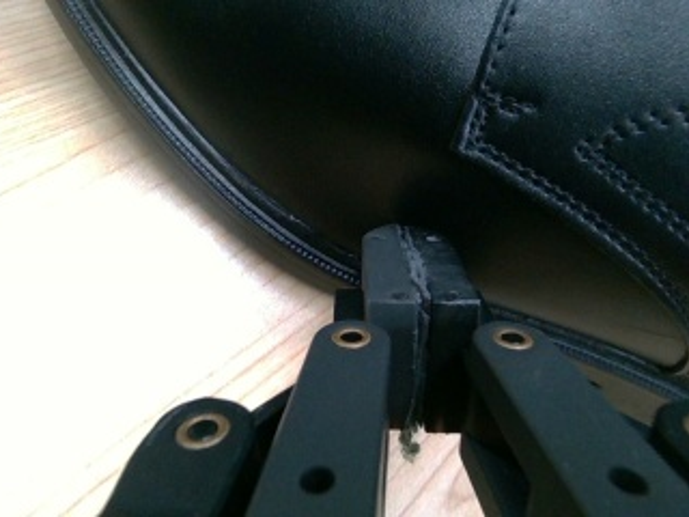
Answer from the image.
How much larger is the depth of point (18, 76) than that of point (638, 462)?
about 7.0 cm
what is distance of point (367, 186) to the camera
about 9.5 cm
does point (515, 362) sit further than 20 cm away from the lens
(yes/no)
no
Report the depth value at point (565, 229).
about 8.6 cm
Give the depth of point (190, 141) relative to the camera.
about 9.8 cm
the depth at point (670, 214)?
about 8.0 cm
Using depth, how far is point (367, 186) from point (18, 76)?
about 9.6 cm
